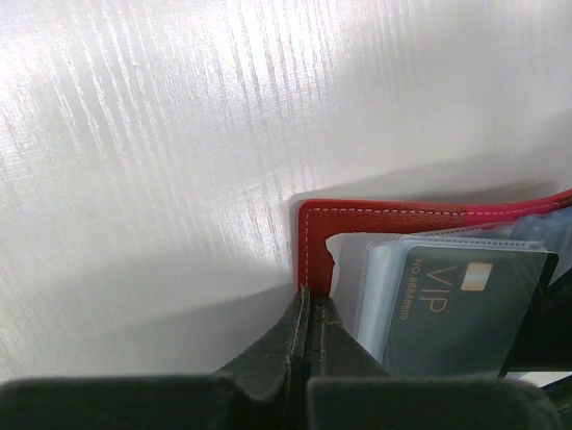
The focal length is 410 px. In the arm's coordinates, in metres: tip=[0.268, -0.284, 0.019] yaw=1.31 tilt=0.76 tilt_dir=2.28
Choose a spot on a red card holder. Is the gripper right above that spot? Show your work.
Red card holder: at (325, 219)
Going straight down, the gripper lands at: (310, 300)
Offset right in the image ≈ 0.003 m
Offset up in the image ≈ 0.032 m
Image right, in the arm's axes = (cos(yaw), sin(yaw)) = (cos(1.31), sin(1.31)) = (0.258, 0.966)
Image up, in the arm's axes = (-sin(yaw), cos(yaw)) = (-0.966, 0.258)
Move = offset right × image right + offset up × image up = 0.003 × (0.258, 0.966) + 0.032 × (-0.966, 0.258) = (-0.030, 0.011) m
New position = tip + move = (0.268, -0.284) + (-0.030, 0.011) = (0.238, -0.273) m
Length of the move = √((-0.030)² + 0.011²) = 0.032 m
Lined up (within 0.02 m)? 0.032 ≥ 0.02, so no
